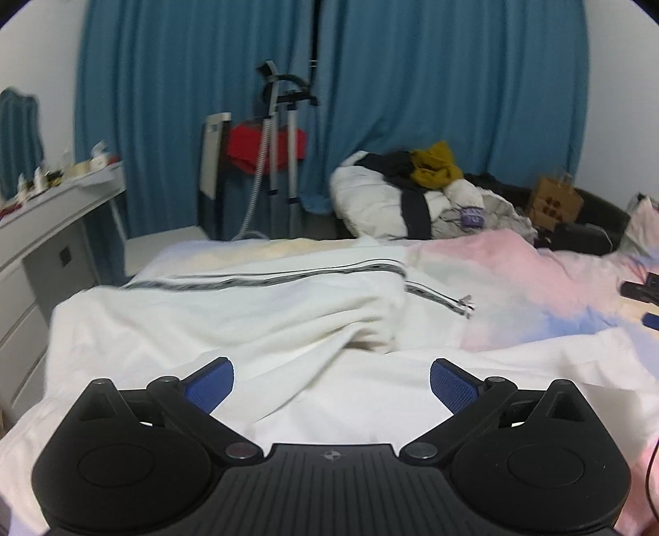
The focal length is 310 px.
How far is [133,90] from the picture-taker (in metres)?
1.259

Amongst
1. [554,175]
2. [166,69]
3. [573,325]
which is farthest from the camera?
[554,175]

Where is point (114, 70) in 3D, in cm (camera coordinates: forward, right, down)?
(117.5, -131.5, -133.6)

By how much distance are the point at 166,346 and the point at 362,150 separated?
1474 mm

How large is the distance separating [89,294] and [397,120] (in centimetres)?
159.2

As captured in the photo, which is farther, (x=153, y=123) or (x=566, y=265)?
(x=153, y=123)

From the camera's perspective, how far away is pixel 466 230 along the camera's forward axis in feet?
3.809

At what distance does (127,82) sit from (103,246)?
3.611 ft

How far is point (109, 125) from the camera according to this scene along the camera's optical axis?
1.339 meters

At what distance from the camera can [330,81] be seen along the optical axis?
4.402ft

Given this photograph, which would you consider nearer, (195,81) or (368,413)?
(368,413)

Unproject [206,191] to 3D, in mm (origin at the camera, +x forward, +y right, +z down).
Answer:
(1294, -567, -452)

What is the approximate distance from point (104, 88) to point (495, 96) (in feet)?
7.735

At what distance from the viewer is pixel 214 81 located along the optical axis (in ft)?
4.256

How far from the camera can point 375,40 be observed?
121.0 cm

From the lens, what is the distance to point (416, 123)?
1.462 m

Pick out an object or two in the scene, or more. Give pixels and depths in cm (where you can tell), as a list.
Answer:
- pastel duvet (515,289): 55.5 cm
- white garment (231,313)
- red cloth (245,146): 137.9 cm

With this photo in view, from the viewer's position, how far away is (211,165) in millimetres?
1206
